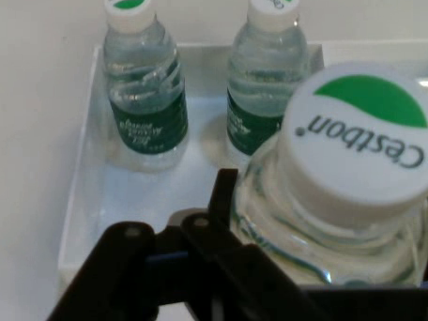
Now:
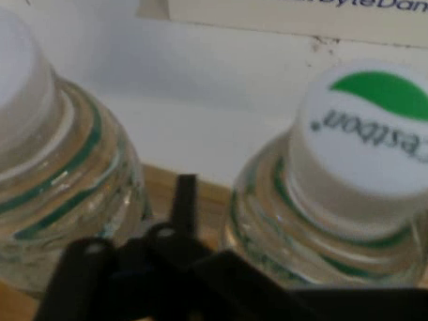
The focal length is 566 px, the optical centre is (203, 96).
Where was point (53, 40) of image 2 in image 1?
out of view
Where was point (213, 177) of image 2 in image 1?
out of view
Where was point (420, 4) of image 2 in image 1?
hidden
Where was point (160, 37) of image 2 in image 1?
out of view
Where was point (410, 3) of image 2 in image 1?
hidden
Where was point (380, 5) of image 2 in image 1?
hidden
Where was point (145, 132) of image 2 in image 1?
out of view
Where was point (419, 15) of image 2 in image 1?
hidden
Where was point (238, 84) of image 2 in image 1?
out of view
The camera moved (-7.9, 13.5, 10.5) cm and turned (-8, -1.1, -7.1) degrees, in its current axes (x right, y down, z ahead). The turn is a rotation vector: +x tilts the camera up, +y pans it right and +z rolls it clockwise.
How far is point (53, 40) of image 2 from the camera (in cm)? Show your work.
Match in image 1: out of view, so can't triangulate
Depth: about 35.5 cm
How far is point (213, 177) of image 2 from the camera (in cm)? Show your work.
Match in image 1: out of view, so can't triangulate
Depth: about 31.1 cm
